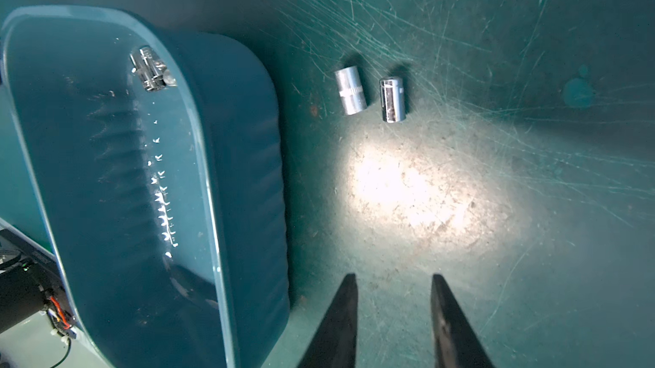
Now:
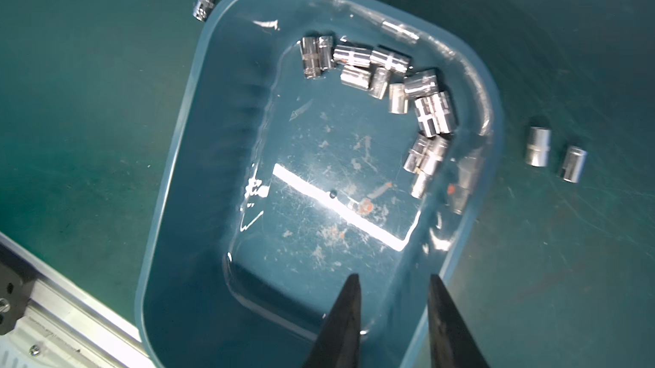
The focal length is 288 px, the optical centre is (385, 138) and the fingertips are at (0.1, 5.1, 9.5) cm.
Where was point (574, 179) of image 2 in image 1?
[397, 117]
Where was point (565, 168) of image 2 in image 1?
[385, 107]
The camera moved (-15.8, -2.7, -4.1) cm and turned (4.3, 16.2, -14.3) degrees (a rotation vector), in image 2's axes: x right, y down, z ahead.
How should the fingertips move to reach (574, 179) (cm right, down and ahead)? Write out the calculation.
Match in image 1: (397, 117)
Lens distortion: small
Corrected for the turn = (397, 117) rotated by (-4.3, -16.2, 14.3) degrees = (317, 132)
Parallax in x = 317 - 574 = -257 px
Pixels from centre = 317 - 385 = -68 px
Depth = (focal length * move right - pixels from centre * move ahead) / parallax = (288 * (-15.8) - (-68) * (-4.1)) / (-257) = (-4550.4 - 278.8) / (-257) = -4829.2 / (-257) = 18.8 cm
Right of the camera ≈ 12.4 cm
Down from the camera ≈ 2.5 cm
From the fingertips = (right, down, depth) - fingertips = (12.4, 2.5, 18.8) - (0.1, 5.1, 9.5) = (12.3, -2.6, 9.3) cm
Between the fingers? no
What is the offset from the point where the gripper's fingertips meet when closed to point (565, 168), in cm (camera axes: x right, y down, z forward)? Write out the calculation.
Match in image 1: (385, 107)
Lens distortion: small
Corrected for the turn = (385, 107) rotated by (-4.3, -16.2, 14.3) degrees = (308, 118)
Parallax in x = 308 - 565 = -257 px
Pixels from centre = 308 - 385 = -77 px
Depth = (focal length * move right - pixels from centre * move ahead) / parallax = (288 * (-15.8) - (-77) * (-4.1)) / (-257) = (-4550.4 - 315.7) / (-257) = -4866.1 / (-257) = 18.9 cm
Right of the camera ≈ 11.8 cm
Down from the camera ≈ 1.8 cm
From the fingertips = (right, down, depth) - fingertips = (11.8, 1.8, 18.9) - (0.1, 5.1, 9.5) = (11.7, -3.3, 9.4) cm
Between the fingers? no
